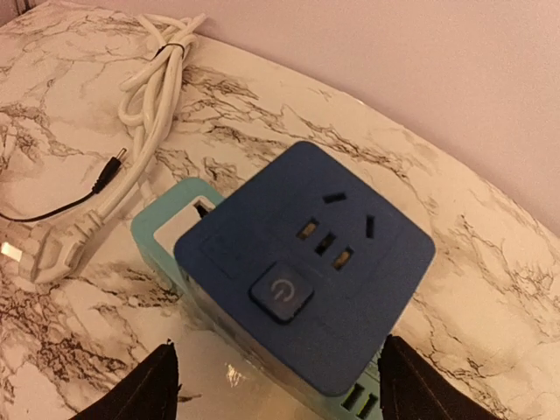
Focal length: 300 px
If a ripple spread out evenly in all directions from the camera, which object would it pass first, the blue cube socket near <307, 254> or the teal power strip near <166, 233>? -> The blue cube socket.
For which would a laser rangefinder at the camera measure a longer light flight time: the blue cube socket near <307, 254> or the teal power strip near <166, 233>? -> The teal power strip.
Setting something down next to the teal power strip near <166, 233> but not between the teal power strip near <166, 233> and the blue cube socket near <307, 254>, which side of the teal power strip near <166, 233> should it go, left or right? -> Left.
A gripper heading camera-right to come level with the teal power strip near <166, 233> halts here. Which error is this, stopped short or overshot? -> Overshot.
